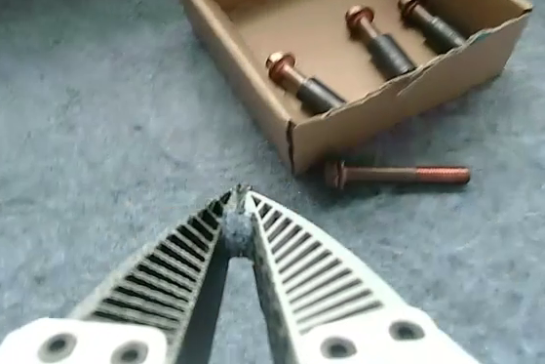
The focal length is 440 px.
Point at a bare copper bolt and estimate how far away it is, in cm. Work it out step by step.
Pixel: (339, 175)
Endpoints: (325, 175), (469, 175)
Size in pixels = 469 − 325 = 144 px
Physical size ≈ 7.4 cm
Depth = focal length × physical size ÷ size in pixels = 440 × 7.4 ÷ 144 = 22.6 cm
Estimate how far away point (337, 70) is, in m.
0.28
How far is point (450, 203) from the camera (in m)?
0.22
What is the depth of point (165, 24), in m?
0.34
